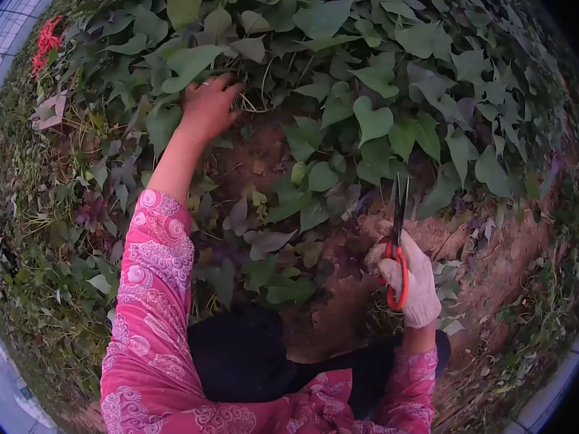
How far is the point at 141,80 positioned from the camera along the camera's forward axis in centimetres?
27.8

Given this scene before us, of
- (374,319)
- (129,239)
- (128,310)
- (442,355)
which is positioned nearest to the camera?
(128,310)

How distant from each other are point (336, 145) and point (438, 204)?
24.7 centimetres

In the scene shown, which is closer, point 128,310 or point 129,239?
point 128,310

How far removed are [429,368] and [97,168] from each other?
80.1cm

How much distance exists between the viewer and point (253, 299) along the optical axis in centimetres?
40.2

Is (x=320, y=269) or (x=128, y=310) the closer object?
(x=128, y=310)

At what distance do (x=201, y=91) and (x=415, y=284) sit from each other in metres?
0.411

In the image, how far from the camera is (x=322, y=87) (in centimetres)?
31.7

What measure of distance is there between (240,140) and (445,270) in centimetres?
64.1

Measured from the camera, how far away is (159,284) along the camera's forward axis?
19.9cm

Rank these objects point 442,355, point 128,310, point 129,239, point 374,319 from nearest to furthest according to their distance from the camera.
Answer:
point 128,310 → point 129,239 → point 442,355 → point 374,319

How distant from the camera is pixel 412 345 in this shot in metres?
0.259

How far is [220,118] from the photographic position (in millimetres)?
302

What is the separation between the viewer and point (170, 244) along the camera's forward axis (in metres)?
0.248

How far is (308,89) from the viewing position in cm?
32.0

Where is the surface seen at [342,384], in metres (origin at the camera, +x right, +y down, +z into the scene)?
(0.107, 0.312, 0.320)

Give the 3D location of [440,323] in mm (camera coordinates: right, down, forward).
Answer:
(410, 281, 443)

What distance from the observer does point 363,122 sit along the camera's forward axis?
0.249 metres

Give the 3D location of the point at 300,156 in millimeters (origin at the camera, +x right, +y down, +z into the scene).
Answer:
(19, -104, 375)

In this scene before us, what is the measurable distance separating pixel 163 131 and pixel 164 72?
11.9 cm

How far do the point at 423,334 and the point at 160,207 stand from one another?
15.97 inches
